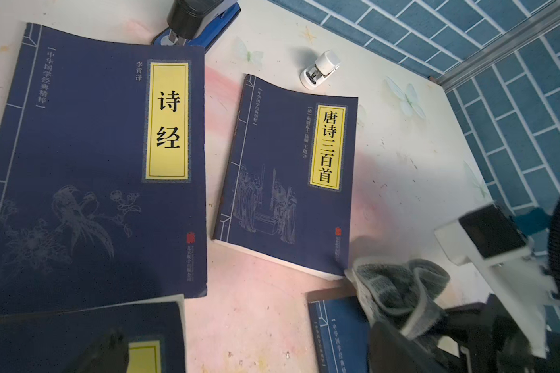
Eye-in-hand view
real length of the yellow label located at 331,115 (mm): 89
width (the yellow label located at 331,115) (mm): 31
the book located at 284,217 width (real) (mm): 129
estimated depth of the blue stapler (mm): 218
